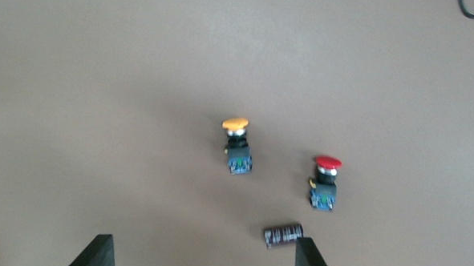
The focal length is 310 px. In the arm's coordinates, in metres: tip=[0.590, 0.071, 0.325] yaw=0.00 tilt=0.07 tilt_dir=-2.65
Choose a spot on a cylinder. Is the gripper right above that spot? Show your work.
Cylinder: pixel (284, 235)
Going straight down, the gripper lands at: (232, 140)
Offset right in the image ≈ 0.081 m
Offset up in the image ≈ -0.155 m
Image right, in the arm's axes = (cos(yaw), sin(yaw)) = (cos(0.00), sin(0.00)) = (1.000, 0.000)
Image up, in the arm's axes = (-sin(yaw), cos(yaw)) = (0.000, 1.000)
Move = offset right × image right + offset up × image up = 0.081 × (1.000, 0.000) + (-0.155) × (0.000, 1.000) = (0.081, -0.155) m
Target = tip + move = (0.590, 0.071) + (0.081, -0.155) = (0.671, -0.084) m
Distance to move = √(0.081² + (-0.155)²) = 0.175 m
Lined up (within 0.02 m)? 0.175 ≥ 0.02, so no
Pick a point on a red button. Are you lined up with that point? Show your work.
Red button: pixel (326, 183)
Going straight down, the gripper lands at: (232, 140)
Offset right in the image ≈ 0.142 m
Offset up in the image ≈ -0.066 m
Image right, in the arm's axes = (cos(yaw), sin(yaw)) = (cos(0.00), sin(0.00)) = (1.000, 0.000)
Image up, in the arm's axes = (-sin(yaw), cos(yaw)) = (0.000, 1.000)
Move = offset right × image right + offset up × image up = 0.142 × (1.000, 0.000) + (-0.066) × (0.000, 1.000) = (0.142, -0.066) m
Target = tip + move = (0.590, 0.071) + (0.142, -0.066) = (0.732, 0.005) m
Distance to move = √(0.142² + (-0.066)²) = 0.157 m
Lined up (within 0.02 m)? 0.157 ≥ 0.02, so no
